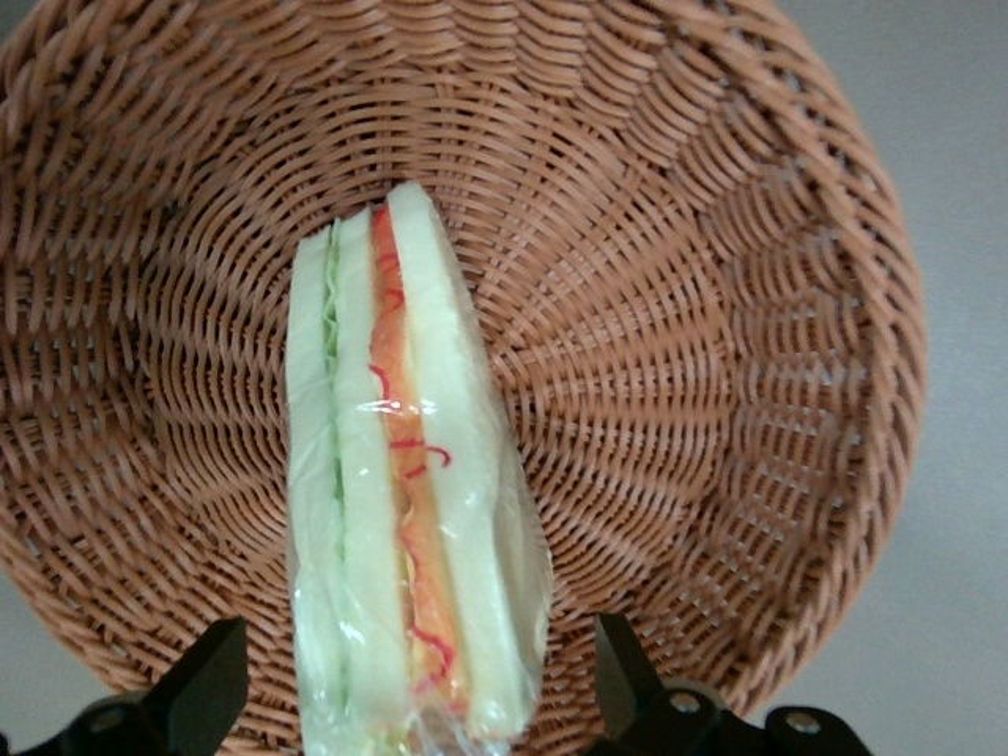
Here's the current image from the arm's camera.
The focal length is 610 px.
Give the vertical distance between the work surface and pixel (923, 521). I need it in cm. about 0.0 cm
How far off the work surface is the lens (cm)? about 22.2 cm
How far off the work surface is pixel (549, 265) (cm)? about 1.8 cm
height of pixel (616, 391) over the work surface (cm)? about 2.0 cm
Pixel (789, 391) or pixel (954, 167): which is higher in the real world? pixel (789, 391)
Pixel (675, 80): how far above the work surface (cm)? about 4.3 cm
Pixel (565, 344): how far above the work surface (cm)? about 1.9 cm
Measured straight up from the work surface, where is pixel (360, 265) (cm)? about 5.7 cm
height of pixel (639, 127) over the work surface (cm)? about 2.4 cm
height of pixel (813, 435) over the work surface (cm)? about 4.2 cm
